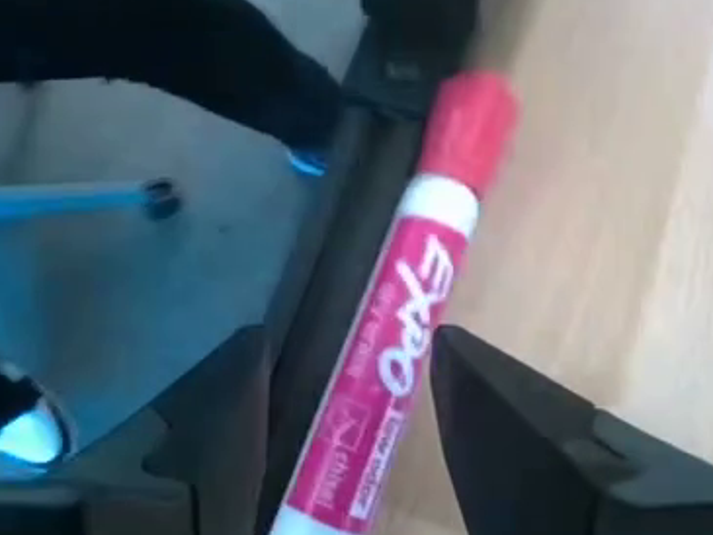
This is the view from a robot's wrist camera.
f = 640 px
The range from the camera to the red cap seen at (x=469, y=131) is 14.0cm.
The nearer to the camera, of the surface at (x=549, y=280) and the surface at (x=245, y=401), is the surface at (x=245, y=401).
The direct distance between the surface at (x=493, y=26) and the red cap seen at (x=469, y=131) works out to 4.3cm.
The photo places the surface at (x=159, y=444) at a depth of 6.4cm.
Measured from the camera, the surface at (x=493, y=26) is 16.6cm away.
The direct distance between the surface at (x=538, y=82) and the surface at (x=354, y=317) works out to 7.5cm.
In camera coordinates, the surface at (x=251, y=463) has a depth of 8.4cm.
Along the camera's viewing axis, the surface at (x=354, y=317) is 13.9cm out.
